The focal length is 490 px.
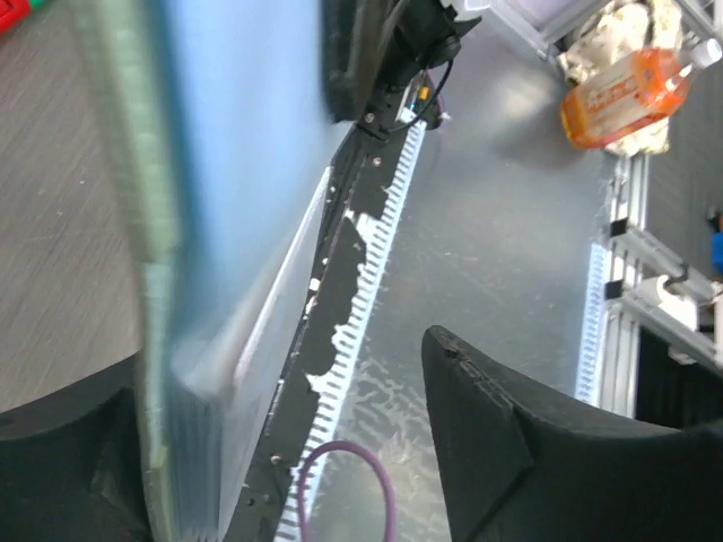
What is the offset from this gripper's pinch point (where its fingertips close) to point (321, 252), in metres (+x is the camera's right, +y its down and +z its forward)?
(-0.028, -0.038, 0.368)

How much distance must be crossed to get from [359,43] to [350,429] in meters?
0.448

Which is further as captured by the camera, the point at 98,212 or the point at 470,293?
the point at 470,293

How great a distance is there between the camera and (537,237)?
715mm

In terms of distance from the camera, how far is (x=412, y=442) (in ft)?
1.714

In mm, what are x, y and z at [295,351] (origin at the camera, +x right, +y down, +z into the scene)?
(-65, 79, 473)

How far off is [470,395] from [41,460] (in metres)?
0.078

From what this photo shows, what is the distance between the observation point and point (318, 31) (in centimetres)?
8.3

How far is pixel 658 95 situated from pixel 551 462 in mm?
788

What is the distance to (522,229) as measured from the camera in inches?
27.66

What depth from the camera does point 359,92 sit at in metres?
0.092

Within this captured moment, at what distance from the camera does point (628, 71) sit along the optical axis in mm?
726

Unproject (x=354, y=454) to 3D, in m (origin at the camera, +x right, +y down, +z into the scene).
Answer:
(-0.008, 0.182, 0.483)

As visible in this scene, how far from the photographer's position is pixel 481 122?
71.1 cm

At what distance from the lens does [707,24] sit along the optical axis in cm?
120.2

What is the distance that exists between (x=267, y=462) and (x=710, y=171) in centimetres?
380.2

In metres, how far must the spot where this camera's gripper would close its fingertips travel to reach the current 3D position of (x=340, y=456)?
0.364

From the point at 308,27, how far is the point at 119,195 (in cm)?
40.2

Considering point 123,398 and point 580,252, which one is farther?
point 580,252

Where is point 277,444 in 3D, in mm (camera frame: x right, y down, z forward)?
(-78, 160, 444)

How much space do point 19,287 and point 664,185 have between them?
10.895 ft

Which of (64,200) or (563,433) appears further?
(64,200)

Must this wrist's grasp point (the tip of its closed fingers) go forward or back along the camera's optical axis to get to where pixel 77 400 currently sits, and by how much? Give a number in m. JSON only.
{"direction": "back", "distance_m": 0.067}

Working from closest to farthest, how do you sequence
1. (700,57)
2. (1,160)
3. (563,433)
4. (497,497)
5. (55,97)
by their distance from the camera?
(563,433) → (497,497) → (1,160) → (55,97) → (700,57)

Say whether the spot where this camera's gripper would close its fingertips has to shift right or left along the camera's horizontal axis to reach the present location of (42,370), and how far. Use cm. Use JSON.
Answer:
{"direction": "left", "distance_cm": 23.4}

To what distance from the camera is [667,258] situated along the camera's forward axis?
0.860 metres

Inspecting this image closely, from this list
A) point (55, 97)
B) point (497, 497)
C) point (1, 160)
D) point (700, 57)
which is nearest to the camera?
point (497, 497)
